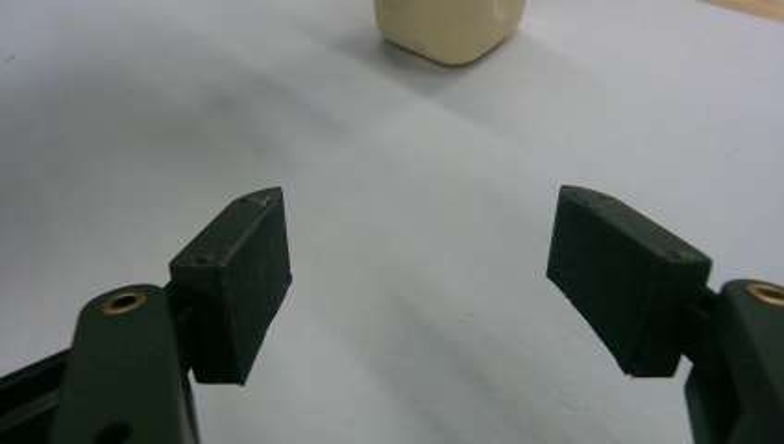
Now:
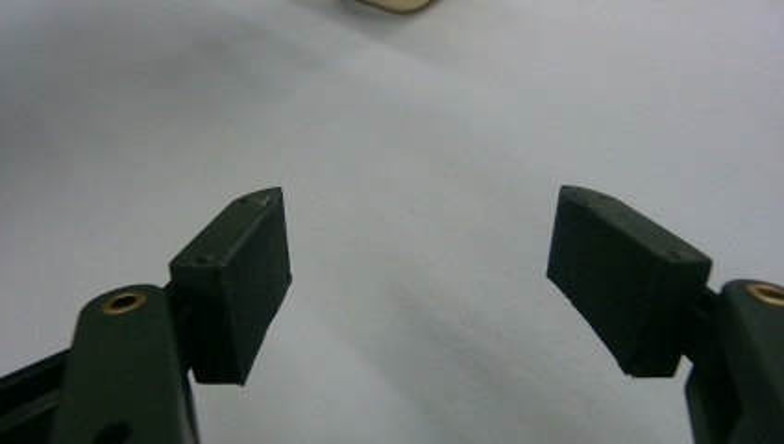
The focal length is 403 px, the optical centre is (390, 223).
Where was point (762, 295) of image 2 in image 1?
on the gripper
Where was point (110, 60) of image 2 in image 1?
[137, 104]
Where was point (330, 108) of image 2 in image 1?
[374, 176]
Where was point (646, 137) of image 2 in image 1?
[738, 234]
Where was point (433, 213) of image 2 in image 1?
[496, 319]
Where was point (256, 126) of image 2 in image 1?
[292, 194]
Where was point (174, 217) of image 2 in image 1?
hidden
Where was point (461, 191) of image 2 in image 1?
[527, 292]
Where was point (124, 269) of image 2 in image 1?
hidden
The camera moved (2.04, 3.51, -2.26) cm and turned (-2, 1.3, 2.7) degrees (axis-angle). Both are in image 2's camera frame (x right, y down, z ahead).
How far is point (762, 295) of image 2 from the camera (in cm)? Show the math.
In image 1: it moves with the camera, so can't triangulate
Estimated depth ≈ 6.7 cm
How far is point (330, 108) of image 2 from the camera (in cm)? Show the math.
In image 1: (374, 176)
Lens distortion: small
With the camera's turn undone = (374, 176) rotated by (2, -1.3, -2.7) degrees = (362, 163)
Shift in y = 163 - 108 = 55 px
Pixels from centre = 163 - 223 = -60 px
Depth = (focal length · move down - pixels from centre · move ahead) / shift = (403 · 3.51 - (-60) · (-2.26)) / 55 = (1414.53 - 135.6) / 55 = 1278.93 / 55 = 23.3 cm
